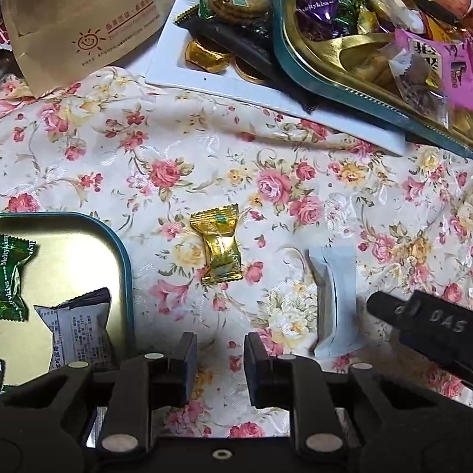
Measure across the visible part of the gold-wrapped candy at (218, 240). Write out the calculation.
Real span ≈ 5.1 cm
Edges: (212, 208), (226, 282)
Span in pixels = √((226 - 212)² + (282 - 208)²) = 75 px
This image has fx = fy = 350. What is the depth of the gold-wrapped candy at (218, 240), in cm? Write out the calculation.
Distance = focal length × real span / span in pixels = 350 × 5.1 / 75 = 23.8 cm
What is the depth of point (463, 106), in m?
0.255
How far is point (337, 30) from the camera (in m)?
0.209
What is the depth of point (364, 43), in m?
0.215
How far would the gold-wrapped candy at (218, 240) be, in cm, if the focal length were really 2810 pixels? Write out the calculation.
Distance = focal length × real span / span in pixels = 2810 × 5.1 / 75 = 191.1 cm
